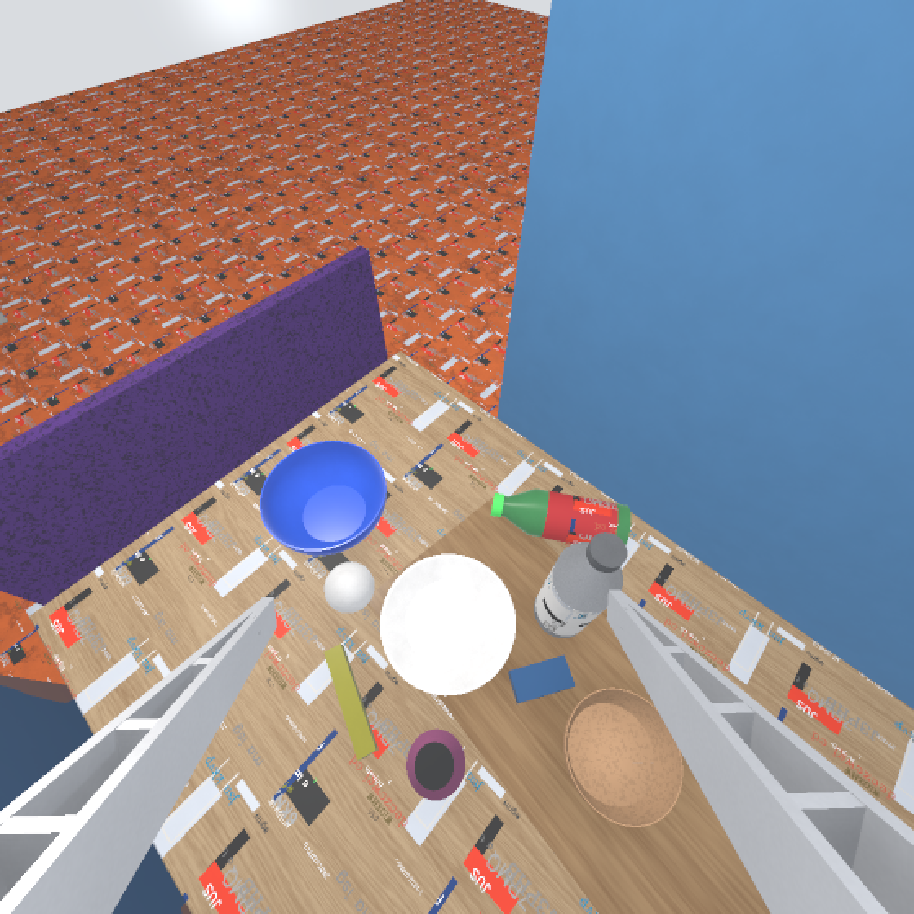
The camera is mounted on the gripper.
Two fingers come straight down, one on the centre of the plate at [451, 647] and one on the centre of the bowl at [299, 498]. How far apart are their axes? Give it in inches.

8.2 inches.

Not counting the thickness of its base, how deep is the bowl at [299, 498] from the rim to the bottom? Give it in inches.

2.3 inches.

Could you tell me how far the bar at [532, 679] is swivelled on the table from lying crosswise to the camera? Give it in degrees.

14°.

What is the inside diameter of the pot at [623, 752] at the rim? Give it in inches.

4.1 inches.

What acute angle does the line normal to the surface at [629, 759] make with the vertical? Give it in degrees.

0°.

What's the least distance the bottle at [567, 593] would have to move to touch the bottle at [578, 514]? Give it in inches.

1.8 inches.

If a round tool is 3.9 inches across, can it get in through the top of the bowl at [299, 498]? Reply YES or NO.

YES.

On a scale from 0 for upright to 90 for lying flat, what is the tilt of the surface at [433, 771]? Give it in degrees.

90°.

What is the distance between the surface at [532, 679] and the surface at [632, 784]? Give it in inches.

5.0 inches.

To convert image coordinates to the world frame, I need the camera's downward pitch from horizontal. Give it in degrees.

57°.

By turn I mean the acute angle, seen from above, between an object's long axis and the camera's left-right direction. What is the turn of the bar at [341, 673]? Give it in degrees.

63°.

